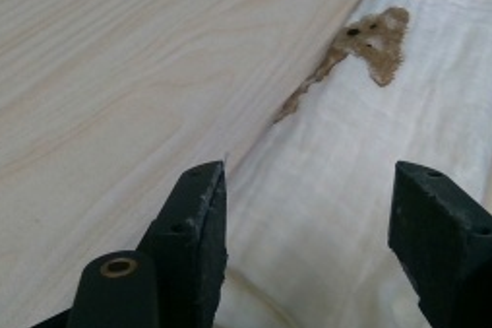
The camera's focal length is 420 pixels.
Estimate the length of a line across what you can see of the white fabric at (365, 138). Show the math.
Real span: about 8.0 cm
Endpoints: (292, 114), (487, 179)
Span in pixels = sqrt((487 - 292)^2 + (179 - 114)^2) = 206 px
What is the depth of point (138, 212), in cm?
15.0
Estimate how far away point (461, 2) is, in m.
0.210
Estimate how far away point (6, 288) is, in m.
0.135
